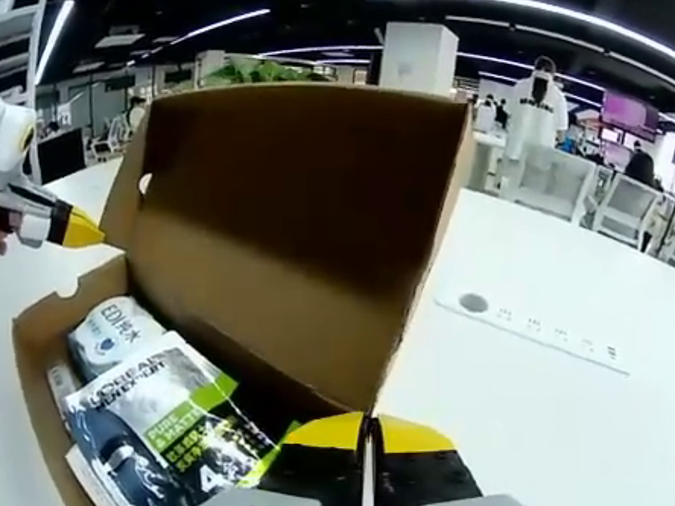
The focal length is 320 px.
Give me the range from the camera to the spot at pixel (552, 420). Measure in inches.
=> about 8.8 inches
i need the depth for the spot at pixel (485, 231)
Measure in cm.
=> about 61.9 centimetres
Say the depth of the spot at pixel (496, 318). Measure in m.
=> about 0.365 metres
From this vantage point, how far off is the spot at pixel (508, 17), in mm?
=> about 3411 millimetres
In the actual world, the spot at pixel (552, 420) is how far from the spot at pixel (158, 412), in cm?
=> about 32.7 centimetres
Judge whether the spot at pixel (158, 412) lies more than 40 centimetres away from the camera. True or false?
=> false
